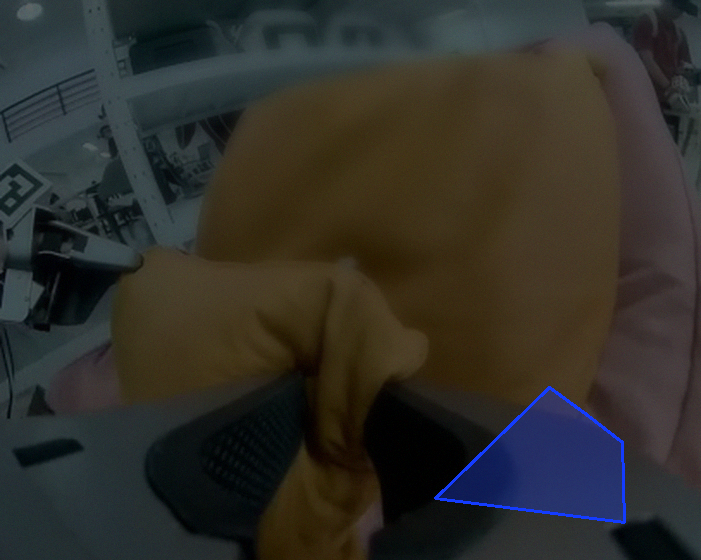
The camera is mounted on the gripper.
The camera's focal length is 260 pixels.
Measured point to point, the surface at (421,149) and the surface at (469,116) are 1.7 inches apart.
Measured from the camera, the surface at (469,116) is 6.1 inches away.
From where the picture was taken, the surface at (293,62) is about 22.0 inches away.
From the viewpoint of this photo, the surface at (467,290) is 5.9 inches away.
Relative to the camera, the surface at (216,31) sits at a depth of 19.4 inches.
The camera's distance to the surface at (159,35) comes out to 16.4 inches.
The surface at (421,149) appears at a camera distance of 6.8 inches.
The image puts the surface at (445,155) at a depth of 6.4 inches.
